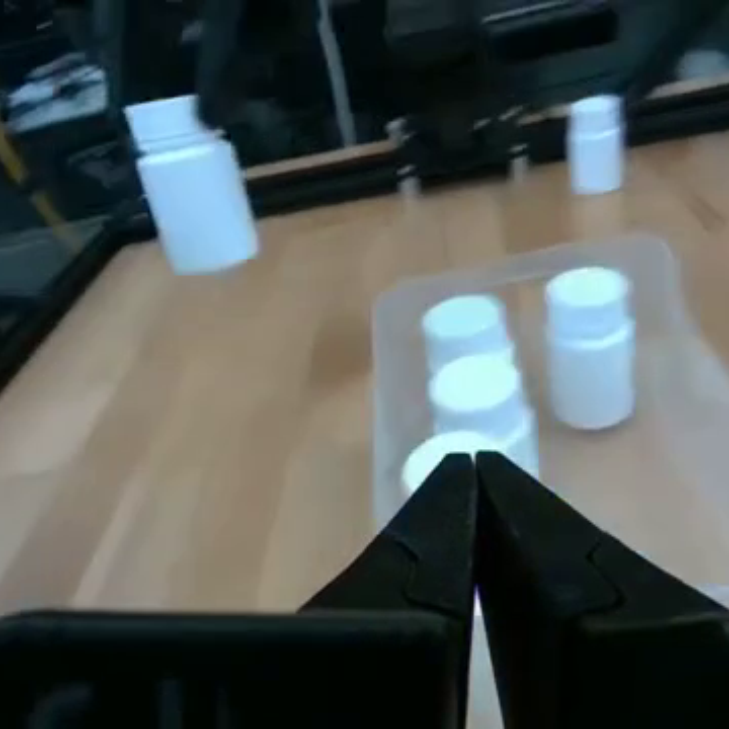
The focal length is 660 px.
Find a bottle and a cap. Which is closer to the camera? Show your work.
Bottle: pixel (191, 175), depth ≈ 26.3 cm
Cap: pixel (586, 292), depth ≈ 29.9 cm
Depths: 26.3 < 29.9
Closer to the camera: bottle
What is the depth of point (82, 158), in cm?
276.3
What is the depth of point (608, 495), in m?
0.296
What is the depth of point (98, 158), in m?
2.794
